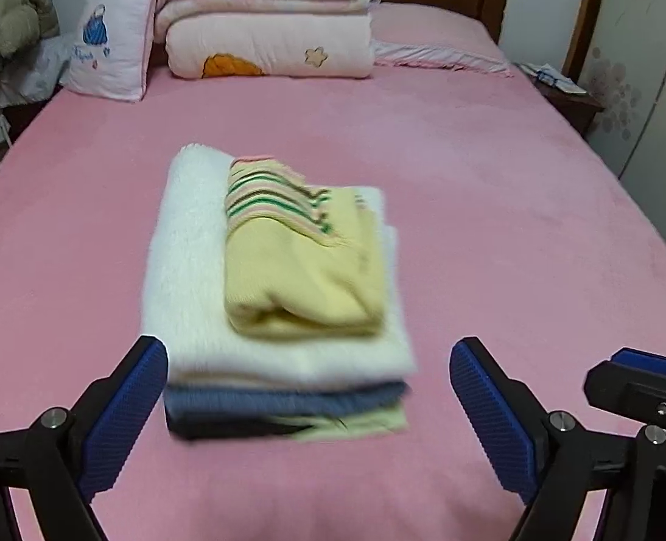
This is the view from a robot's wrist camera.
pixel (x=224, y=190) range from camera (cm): 43.2
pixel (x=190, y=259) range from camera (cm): 35.2
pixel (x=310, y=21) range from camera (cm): 89.7
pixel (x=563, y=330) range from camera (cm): 53.7
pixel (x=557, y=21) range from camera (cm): 142.2
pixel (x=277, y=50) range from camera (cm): 93.7
